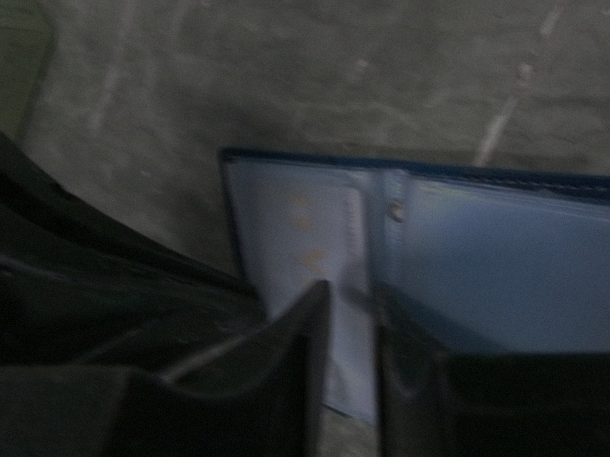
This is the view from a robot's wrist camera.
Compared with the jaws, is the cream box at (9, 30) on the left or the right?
left
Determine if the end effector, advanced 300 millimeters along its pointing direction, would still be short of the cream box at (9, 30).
no
